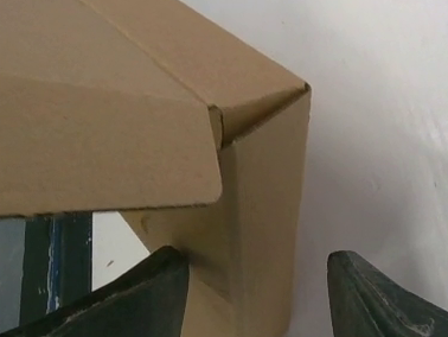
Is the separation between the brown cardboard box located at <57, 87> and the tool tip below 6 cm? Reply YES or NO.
NO

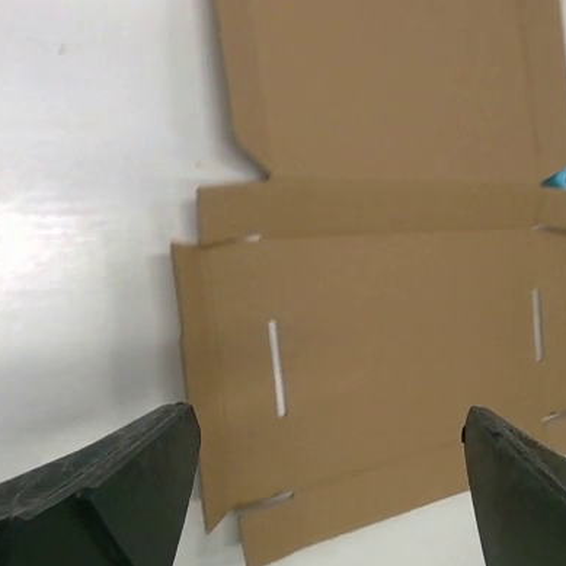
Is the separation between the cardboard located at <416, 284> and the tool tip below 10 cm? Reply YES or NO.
NO

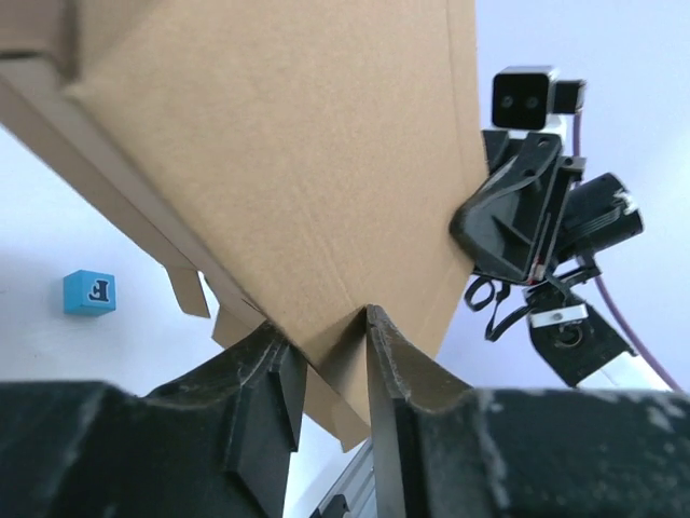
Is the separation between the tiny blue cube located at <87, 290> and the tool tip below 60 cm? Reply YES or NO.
YES

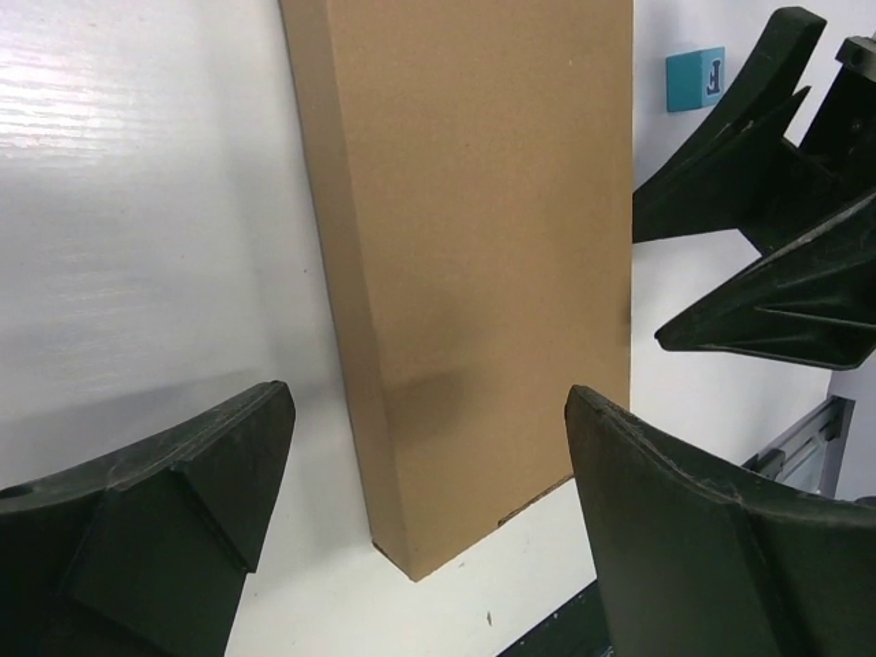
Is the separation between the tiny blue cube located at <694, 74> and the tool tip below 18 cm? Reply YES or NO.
NO

